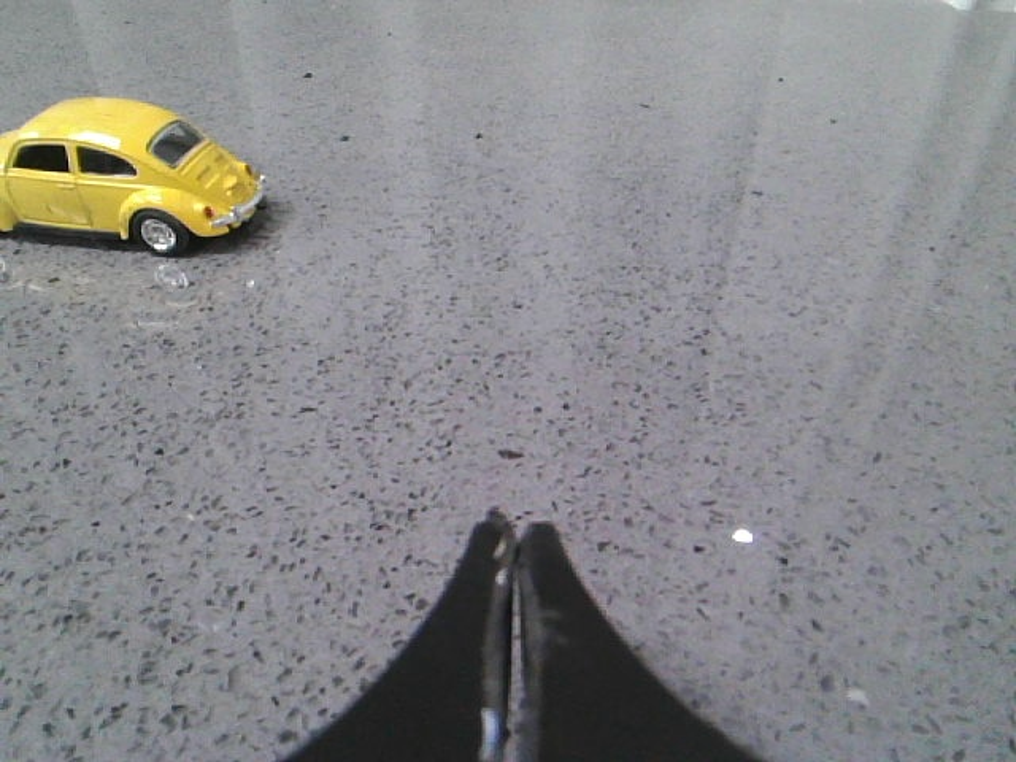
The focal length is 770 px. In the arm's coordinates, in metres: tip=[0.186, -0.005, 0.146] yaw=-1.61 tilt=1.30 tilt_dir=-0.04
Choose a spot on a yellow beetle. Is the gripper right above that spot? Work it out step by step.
Yellow beetle: at (107, 165)
Going straight down, the gripper lands at: (520, 713)
Offset right in the image ≈ -0.128 m
Offset up in the image ≈ 0.167 m
Image right, in the arm's axes = (cos(yaw), sin(yaw)) = (cos(-1.61), sin(-1.61)) = (-0.039, -0.999)
Image up, in the arm's axes = (-sin(yaw), cos(yaw)) = (0.999, -0.039)
Move = offset right × image right + offset up × image up = -0.128 × (-0.039, -0.999) + 0.167 × (0.999, -0.039) = (0.172, 0.121) m
Goal = tip + move = (0.186, -0.005) + (0.172, 0.121) = (0.358, 0.116) m
Distance to move = √(0.172² + 0.121²) = 0.210 m
Lined up (within 0.02 m)? 0.210 ≥ 0.02, so no
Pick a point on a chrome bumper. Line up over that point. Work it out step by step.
Chrome bumper: at (242, 213)
Going straight down, the gripper lands at: (520, 713)
Offset right in the image ≈ -0.091 m
Offset up in the image ≈ 0.173 m
Image right, in the arm's axes = (cos(yaw), sin(yaw)) = (cos(-1.61), sin(-1.61)) = (-0.039, -0.999)
Image up, in the arm's axes = (-sin(yaw), cos(yaw)) = (0.999, -0.039)
Move = offset right × image right + offset up × image up = -0.091 × (-0.039, -0.999) + 0.173 × (0.999, -0.039) = (0.176, 0.084) m
Goal = tip + move = (0.186, -0.005) + (0.176, 0.084) = (0.362, 0.079) m
Distance to move = √(0.176² + 0.084²) = 0.195 m
Lined up to begin with (within 0.02 m)? 0.195 ≥ 0.02, so no
